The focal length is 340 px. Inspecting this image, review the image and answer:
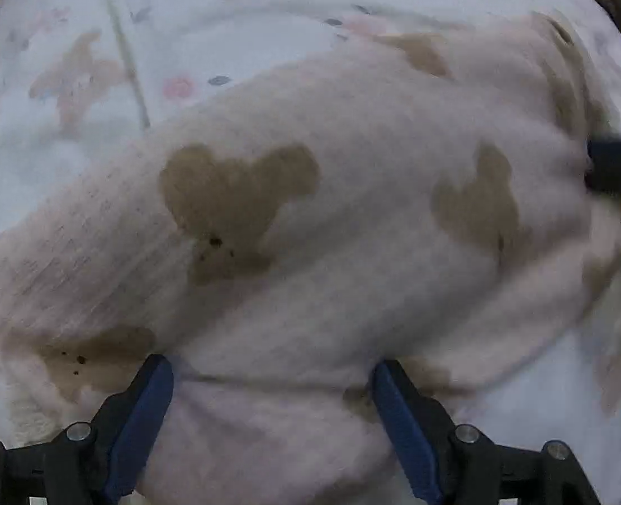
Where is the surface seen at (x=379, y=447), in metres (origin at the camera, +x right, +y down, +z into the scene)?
(0.026, 0.067, 0.106)

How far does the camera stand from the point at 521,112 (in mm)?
111

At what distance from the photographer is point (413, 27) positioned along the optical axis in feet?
0.574

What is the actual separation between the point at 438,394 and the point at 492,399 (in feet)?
0.095

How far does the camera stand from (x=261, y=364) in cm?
10.2

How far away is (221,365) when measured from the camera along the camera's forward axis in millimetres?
101

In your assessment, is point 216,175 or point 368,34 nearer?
point 216,175

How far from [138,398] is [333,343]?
6.0 cm

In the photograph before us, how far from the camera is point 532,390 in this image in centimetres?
12.0

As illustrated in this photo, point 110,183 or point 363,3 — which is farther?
point 363,3

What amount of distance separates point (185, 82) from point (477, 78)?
12.5cm

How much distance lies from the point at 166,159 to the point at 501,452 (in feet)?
0.374

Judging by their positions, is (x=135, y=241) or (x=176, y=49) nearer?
(x=135, y=241)

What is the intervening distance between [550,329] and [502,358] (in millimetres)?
32

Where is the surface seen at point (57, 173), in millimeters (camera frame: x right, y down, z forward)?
(-114, -39, 124)

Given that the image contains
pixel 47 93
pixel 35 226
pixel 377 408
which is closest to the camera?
pixel 35 226

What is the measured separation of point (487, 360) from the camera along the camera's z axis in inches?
4.58

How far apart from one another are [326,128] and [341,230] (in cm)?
2.9

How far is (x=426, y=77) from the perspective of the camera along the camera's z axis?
102 millimetres

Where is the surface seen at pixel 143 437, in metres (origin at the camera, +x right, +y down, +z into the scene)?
(-0.044, 0.050, 0.075)

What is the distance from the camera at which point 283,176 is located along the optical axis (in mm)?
90

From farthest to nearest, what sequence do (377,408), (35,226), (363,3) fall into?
(363,3)
(377,408)
(35,226)

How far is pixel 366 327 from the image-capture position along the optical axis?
0.344 feet
